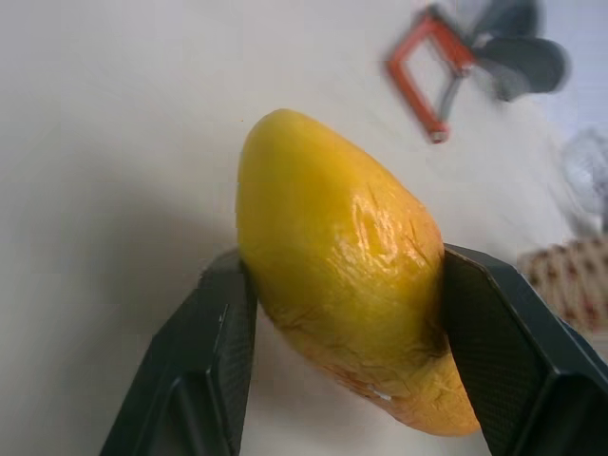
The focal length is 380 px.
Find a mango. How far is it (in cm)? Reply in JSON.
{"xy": [346, 276], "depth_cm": 6.9}
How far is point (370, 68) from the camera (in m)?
0.217
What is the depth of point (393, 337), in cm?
7.5
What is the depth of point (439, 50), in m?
0.287
